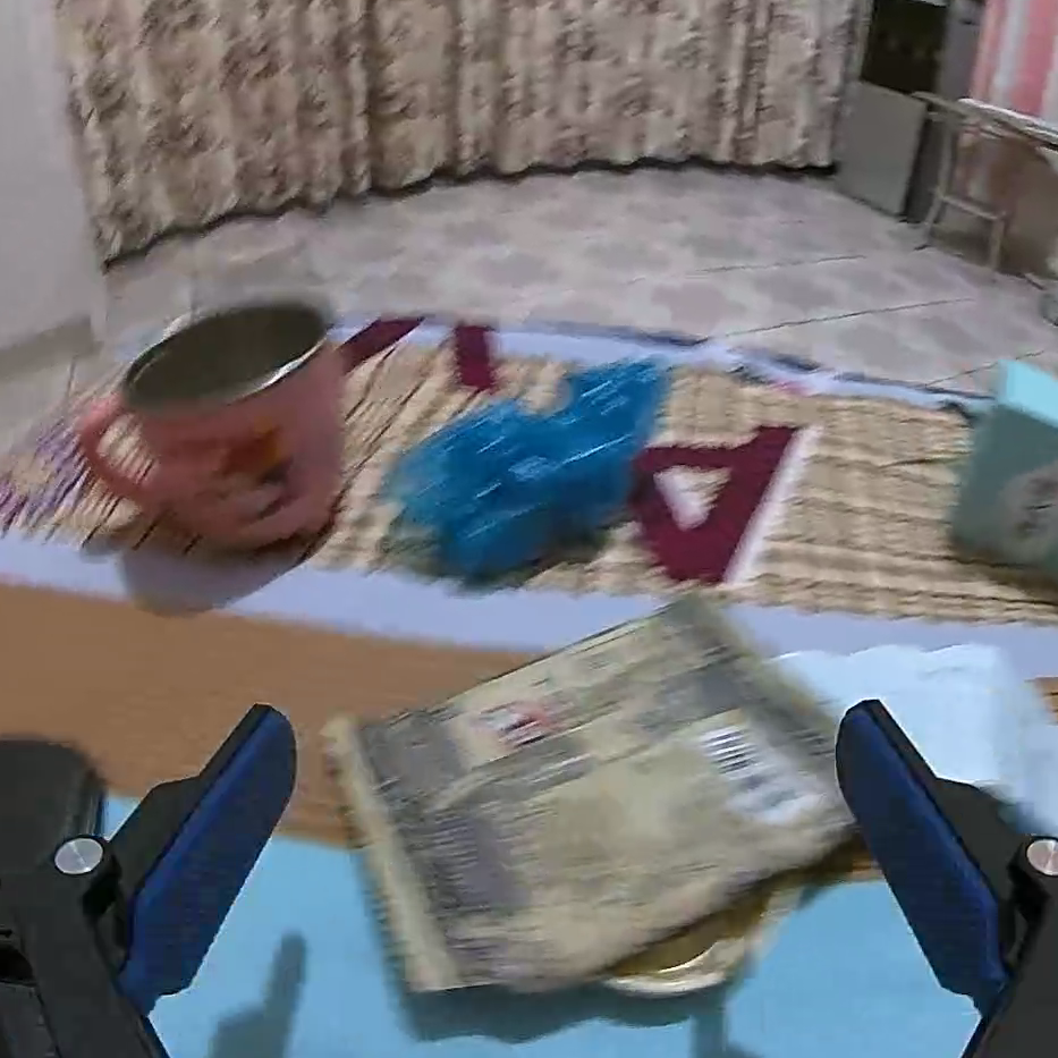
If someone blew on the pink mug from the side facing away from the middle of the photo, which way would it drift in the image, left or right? Right.
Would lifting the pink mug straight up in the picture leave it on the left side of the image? Yes.
